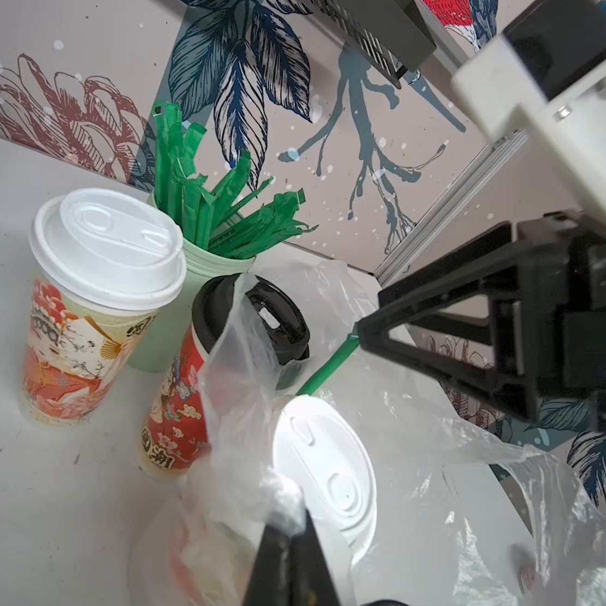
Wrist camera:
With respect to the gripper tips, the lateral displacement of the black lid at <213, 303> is 1.8 in left.
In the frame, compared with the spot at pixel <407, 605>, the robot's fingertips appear higher.
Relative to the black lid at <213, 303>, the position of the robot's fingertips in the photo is lower.
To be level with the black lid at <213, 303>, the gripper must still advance 6.0 in.
